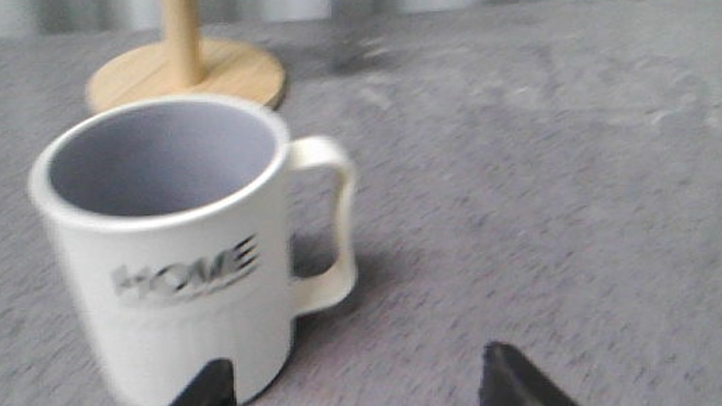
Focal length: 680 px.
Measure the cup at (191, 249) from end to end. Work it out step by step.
Real span ≈ 10.5 cm
Edges: (73, 298), (354, 184)
Apparent span = sqrt((354 - 73)^2 + (298 - 184)^2) = 303 px
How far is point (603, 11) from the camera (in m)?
0.56
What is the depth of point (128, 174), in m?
0.25
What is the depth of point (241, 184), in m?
0.26
